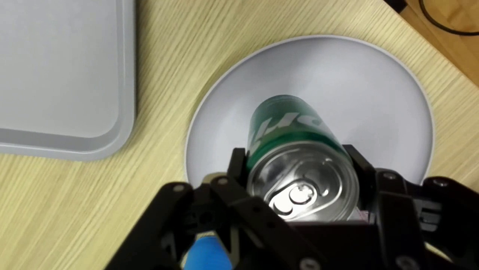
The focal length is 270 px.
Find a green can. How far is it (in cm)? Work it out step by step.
Pixel: (297, 150)
Endpoints: (247, 157), (350, 157)
Size in pixels = 350 - 247 = 103 px
Actual size ~ 5.2 cm
Depth = focal length * actual size / size in pixels = 270 * 5.2 / 103 = 13.6 cm
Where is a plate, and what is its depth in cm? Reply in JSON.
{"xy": [378, 82], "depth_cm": 27.3}
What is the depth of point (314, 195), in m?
0.14
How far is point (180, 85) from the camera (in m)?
0.27
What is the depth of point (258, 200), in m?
0.10
